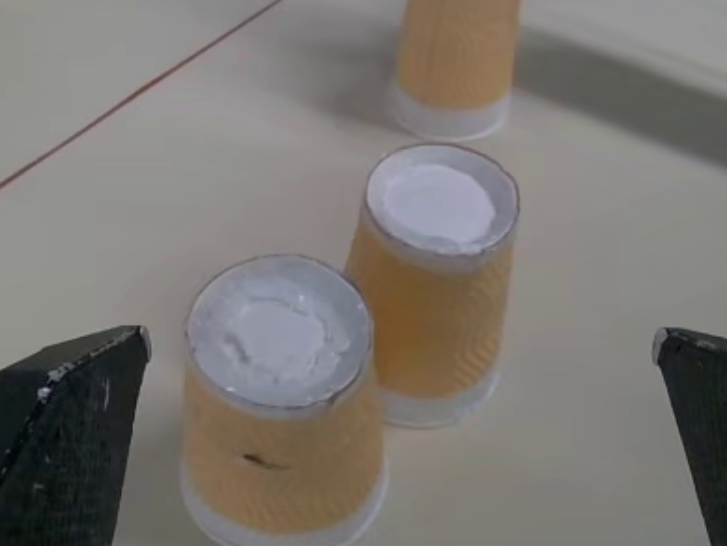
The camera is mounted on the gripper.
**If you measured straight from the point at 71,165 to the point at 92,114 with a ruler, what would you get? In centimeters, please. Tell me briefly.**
Just about 4 centimetres.

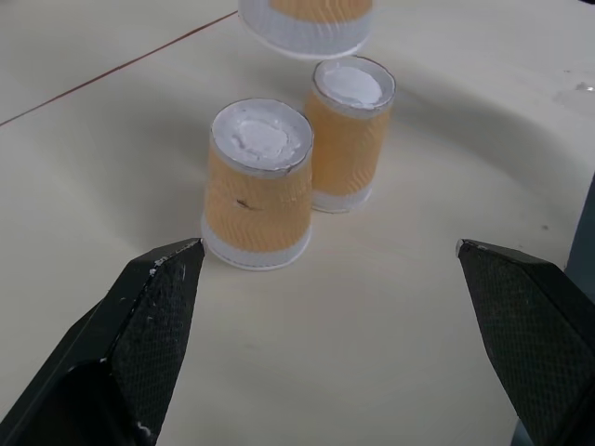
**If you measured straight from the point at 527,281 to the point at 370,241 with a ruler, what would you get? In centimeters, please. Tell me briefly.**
Just about 19 centimetres.

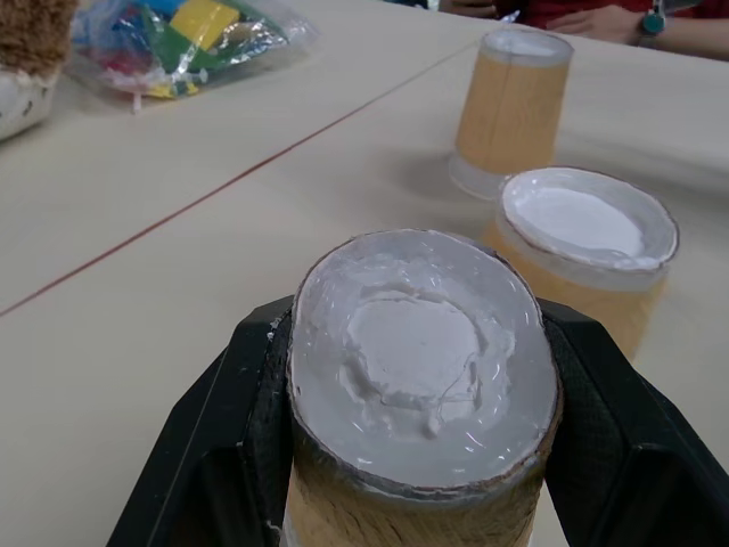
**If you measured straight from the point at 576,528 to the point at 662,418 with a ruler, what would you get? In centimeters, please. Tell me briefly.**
Just about 2 centimetres.

